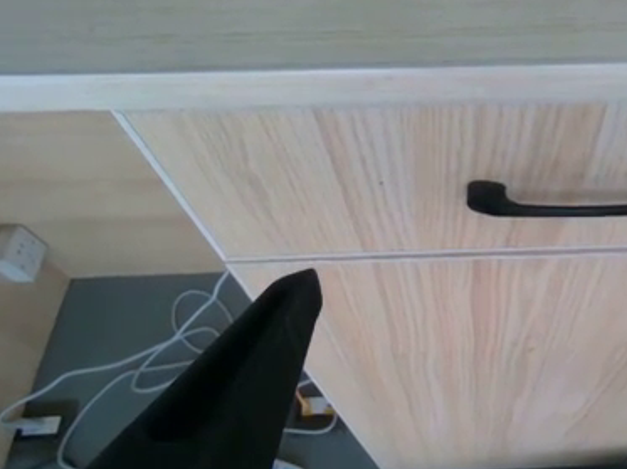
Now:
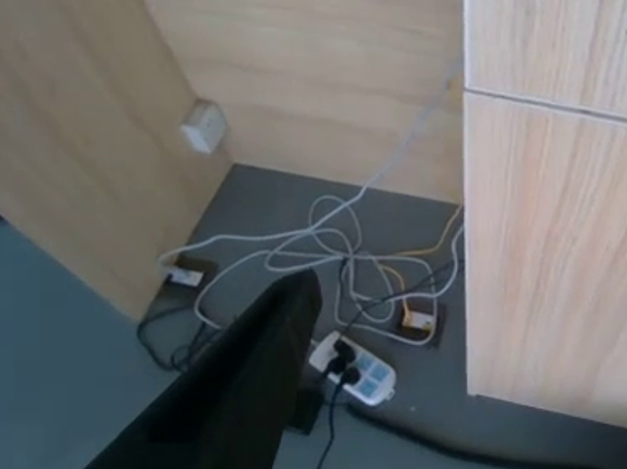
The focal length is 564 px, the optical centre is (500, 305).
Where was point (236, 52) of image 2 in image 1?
[23, 170]
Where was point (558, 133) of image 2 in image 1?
[355, 278]
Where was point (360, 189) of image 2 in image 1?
[222, 275]
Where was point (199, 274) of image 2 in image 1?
[56, 419]
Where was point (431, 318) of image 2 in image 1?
hidden
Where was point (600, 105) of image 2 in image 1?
[387, 247]
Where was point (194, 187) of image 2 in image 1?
[23, 322]
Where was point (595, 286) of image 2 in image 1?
[468, 381]
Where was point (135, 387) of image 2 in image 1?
out of view
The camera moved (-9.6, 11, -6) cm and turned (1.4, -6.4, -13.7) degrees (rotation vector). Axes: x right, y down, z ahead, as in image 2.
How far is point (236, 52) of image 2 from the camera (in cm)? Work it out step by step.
In image 1: (23, 170)
Lens distortion: small
Corrected for the turn = (23, 170) rotated by (-1.4, 6.4, 13.7) degrees = (163, 102)
Disparity in x = 163 - 236 = -73 px
Pixels from centre = 163 - 500 = -337 px
Depth = (focal length * move right - pixels from centre * move ahead) / disparity = (564 * (-9.6) - (-337) * (-6)) / (-73) = (-5414.4 - 2022) / (-73) = -7436.4 / (-73) = 101.9 cm
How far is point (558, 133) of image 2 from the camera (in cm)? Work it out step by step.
In image 1: (355, 278)
Lens distortion: small
Corrected for the turn = (355, 278) rotated by (-1.4, 6.4, 13.7) degrees = (429, 267)
Disparity in y = 267 - 133 = 134 px
Pixels from centre = 267 - 305 = -38 px
Depth = (focal length * move down - pixels from centre * move ahead) / disparity = (564 * 11 - (-38) * (-6)) / 134 = (6204 - 228) / 134 = 5976 / 134 = 44.6 cm
